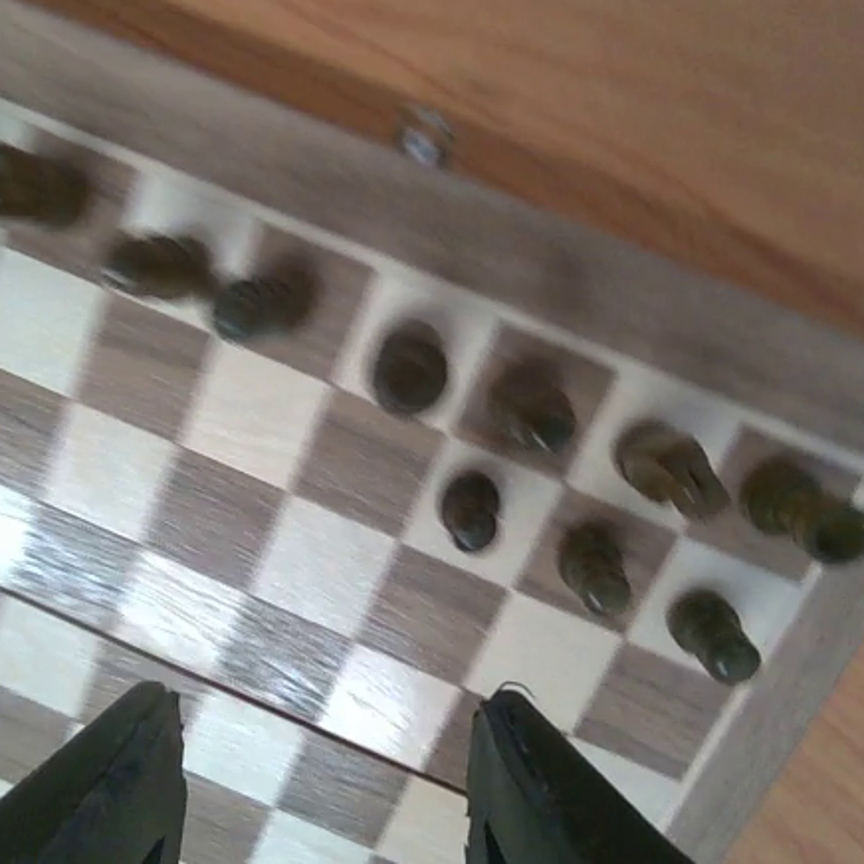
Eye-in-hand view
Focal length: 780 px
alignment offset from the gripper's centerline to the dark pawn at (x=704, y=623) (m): right: 0.09 / down: 0.04
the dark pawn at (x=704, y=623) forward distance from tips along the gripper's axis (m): 0.07
